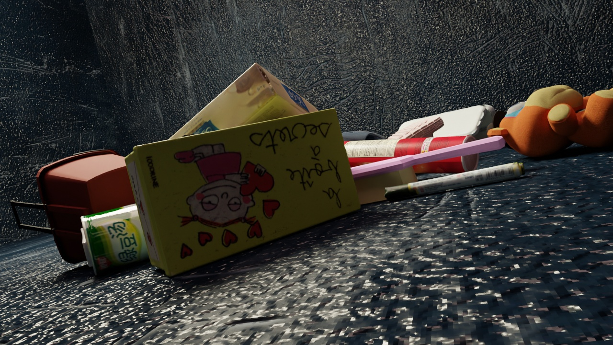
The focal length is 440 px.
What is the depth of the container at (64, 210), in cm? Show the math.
Edge pixels: (114, 151), (44, 232)
Physical span across the view ~ 14.9 cm
Span in pixels = sqrt((114 - 44)**2 + (232 - 151)**2) = 107 px
Depth = focal length * physical span / span in pixels = 440 * 14.9 / 107 = 61.3 cm
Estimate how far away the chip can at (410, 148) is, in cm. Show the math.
Edge pixels: (349, 161), (478, 154)
Physical span across the view ~ 18.9 cm
Span in pixels = sqrt((478 - 349)**2 + (161 - 154)**2) = 129 px
Depth = focal length * physical span / span in pixels = 440 * 18.9 / 129 = 64.5 cm
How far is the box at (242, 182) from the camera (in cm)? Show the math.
Edge pixels: (138, 214), (349, 162)
Physical span across the view ~ 22.7 cm
Span in pixels = sqrt((349 - 138)**2 + (214 - 162)**2) = 217 px
Depth = focal length * physical span / span in pixels = 440 * 22.7 / 217 = 46.0 cm
